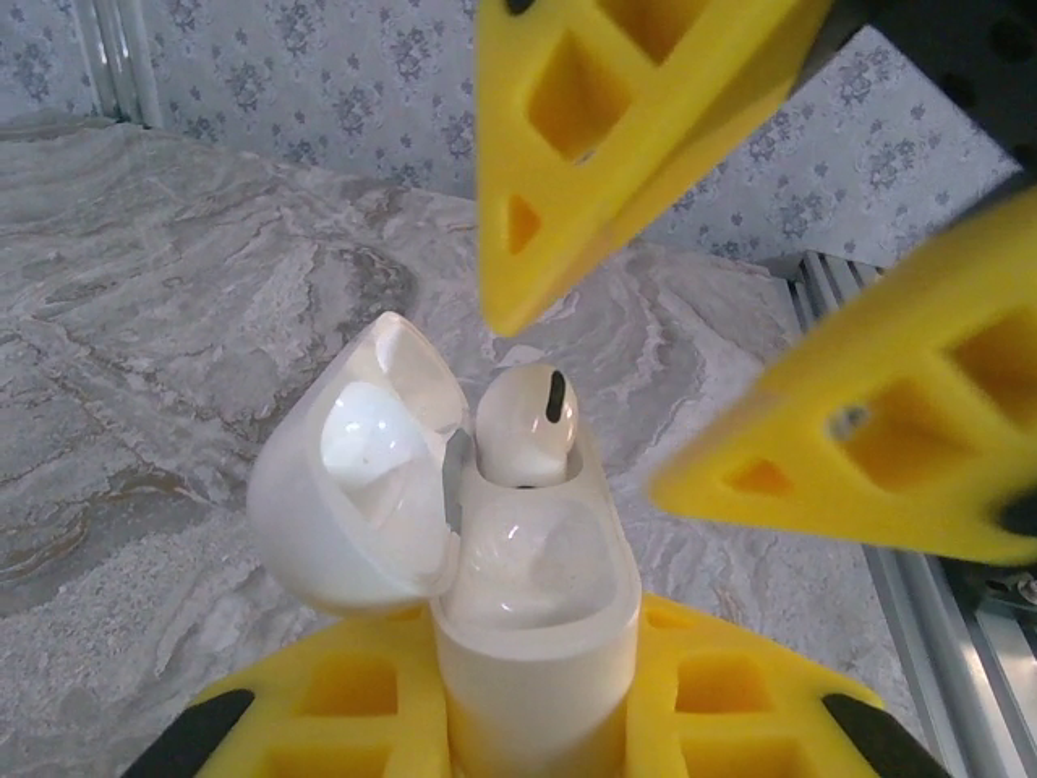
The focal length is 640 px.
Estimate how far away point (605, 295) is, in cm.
49.7
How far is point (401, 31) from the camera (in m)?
0.591
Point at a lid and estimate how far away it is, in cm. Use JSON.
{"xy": [350, 485], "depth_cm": 6.1}
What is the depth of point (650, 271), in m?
0.543
